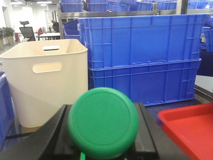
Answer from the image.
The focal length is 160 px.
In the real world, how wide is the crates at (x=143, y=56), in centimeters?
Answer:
Just about 15.3cm.
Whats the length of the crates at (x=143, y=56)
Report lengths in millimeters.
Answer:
402mm or so.
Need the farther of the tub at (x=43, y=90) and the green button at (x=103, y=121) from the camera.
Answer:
The tub is the farther one.
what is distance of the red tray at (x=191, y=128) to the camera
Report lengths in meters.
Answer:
The red tray at (x=191, y=128) sits about 0.488m away.
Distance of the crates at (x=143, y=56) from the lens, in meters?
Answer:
I'd estimate 0.560m.
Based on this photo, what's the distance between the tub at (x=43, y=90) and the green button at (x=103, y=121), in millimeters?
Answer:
It's about 436mm.
